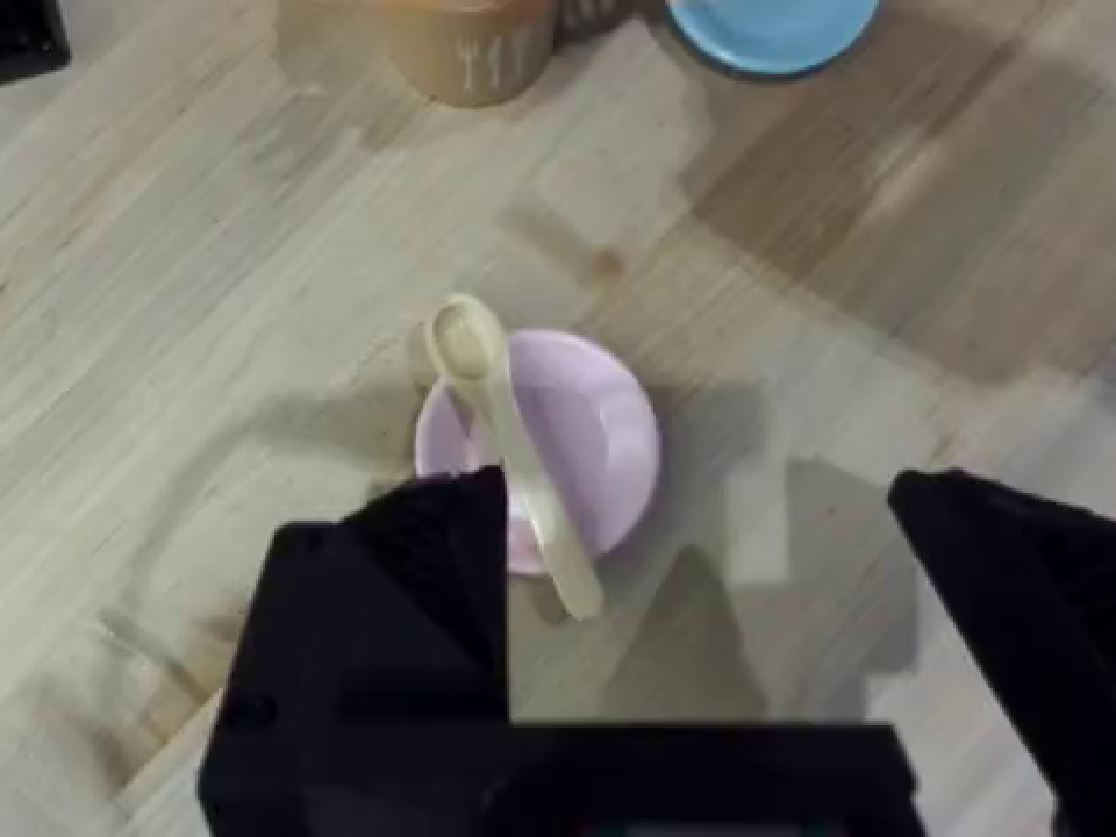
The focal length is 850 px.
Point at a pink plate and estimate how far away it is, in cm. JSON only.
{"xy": [580, 396], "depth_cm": 28.3}
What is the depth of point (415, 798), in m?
0.102
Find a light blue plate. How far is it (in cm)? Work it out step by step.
Location: (766, 36)
Edges: (689, 38), (856, 38)
Apparent size = 856 - 689 = 167 px
True size ≈ 5.9 cm
Depth = focal length × true size / apparent size = 850 × 5.9 / 167 = 30.0 cm
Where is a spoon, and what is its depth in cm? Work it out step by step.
Location: (461, 333)
Edges: (445, 302), (603, 597)
Apparent size = √((603 - 445)² + (597 - 302)²) = 335 px
True size ≈ 10.7 cm
Depth = focal length × true size / apparent size = 850 × 10.7 / 335 = 27.1 cm
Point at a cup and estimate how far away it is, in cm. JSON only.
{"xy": [466, 45], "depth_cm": 25.9}
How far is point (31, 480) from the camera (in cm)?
27.7
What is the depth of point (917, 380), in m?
0.295
